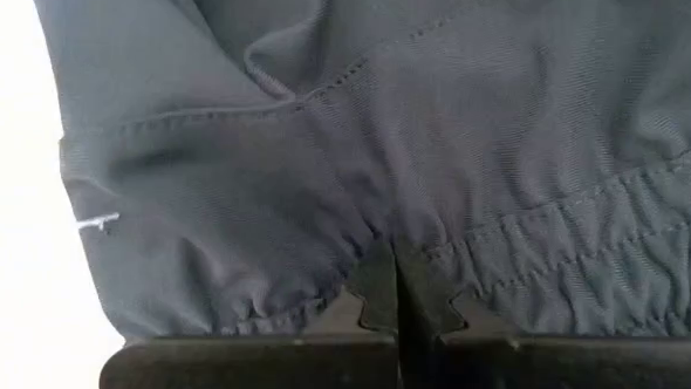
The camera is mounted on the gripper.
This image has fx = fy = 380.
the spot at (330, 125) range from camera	4.1 in
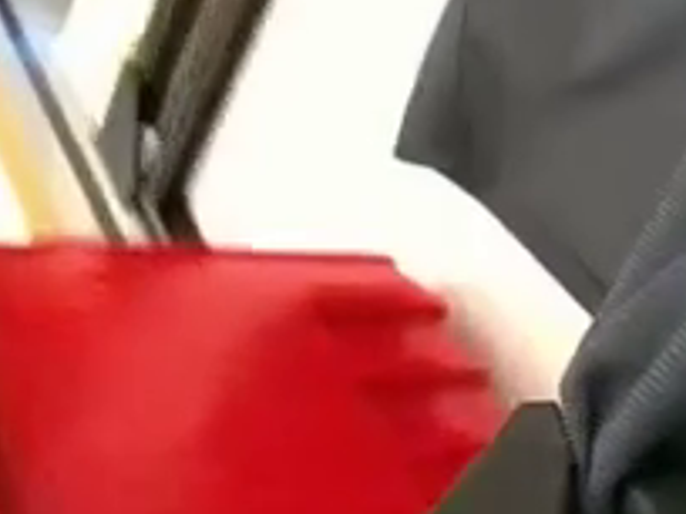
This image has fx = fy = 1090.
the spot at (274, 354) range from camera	13.8 in
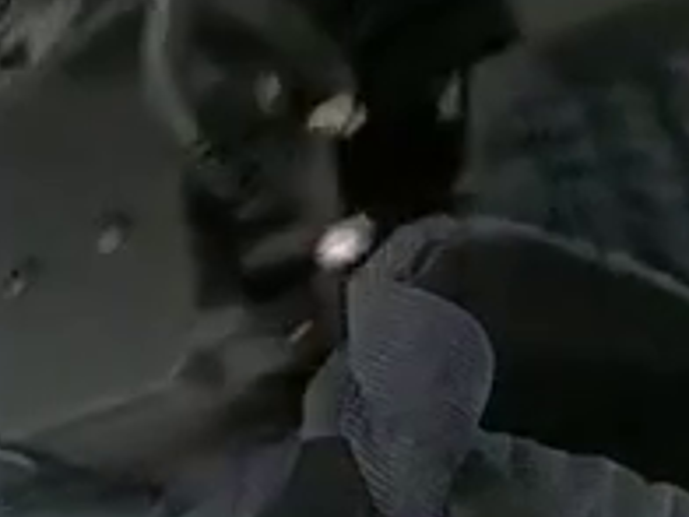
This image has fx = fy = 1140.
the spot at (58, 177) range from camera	6.7 in
